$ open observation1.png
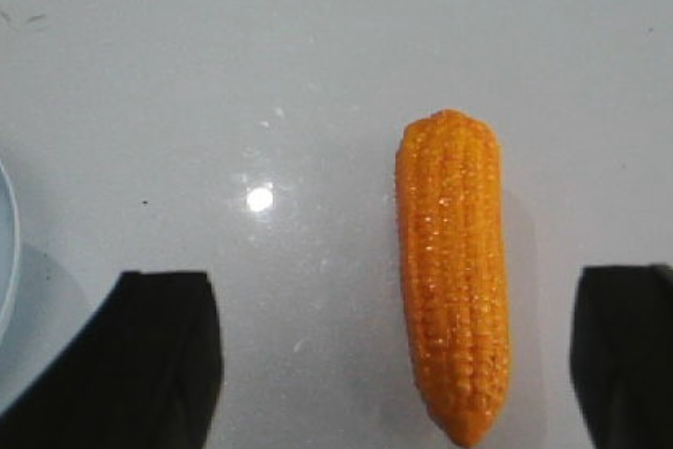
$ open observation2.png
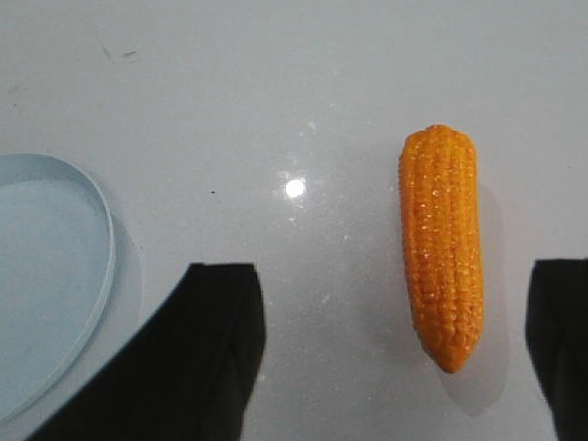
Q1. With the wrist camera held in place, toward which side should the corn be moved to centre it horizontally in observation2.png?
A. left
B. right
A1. A.

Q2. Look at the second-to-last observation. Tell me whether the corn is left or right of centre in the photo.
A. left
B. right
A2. B.

